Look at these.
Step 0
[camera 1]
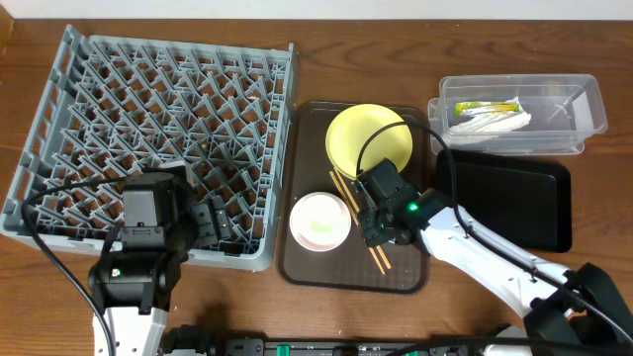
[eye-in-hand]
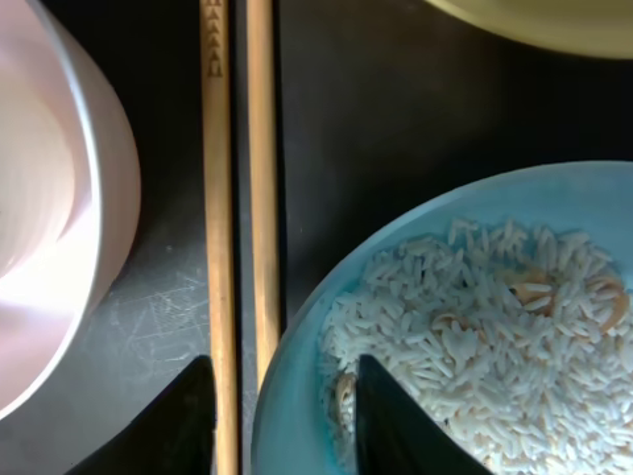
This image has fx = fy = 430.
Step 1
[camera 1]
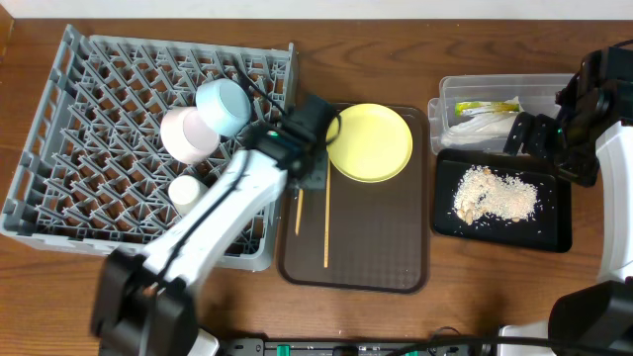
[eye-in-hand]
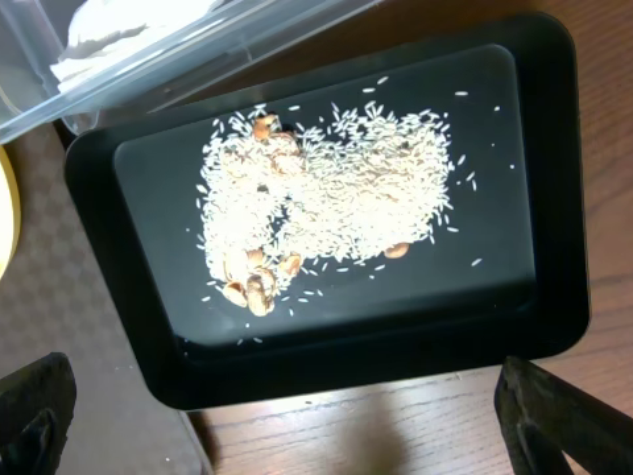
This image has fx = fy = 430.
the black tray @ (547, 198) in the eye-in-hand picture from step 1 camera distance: 26 centimeters
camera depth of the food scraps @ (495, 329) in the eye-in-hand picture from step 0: 12 centimeters
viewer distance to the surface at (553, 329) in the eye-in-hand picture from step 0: 12 centimeters
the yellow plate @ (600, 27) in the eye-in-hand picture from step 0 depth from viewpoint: 11 centimeters
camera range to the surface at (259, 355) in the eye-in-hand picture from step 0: 13 centimeters
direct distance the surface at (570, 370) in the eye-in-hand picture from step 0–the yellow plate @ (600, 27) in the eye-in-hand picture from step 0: 9 centimeters
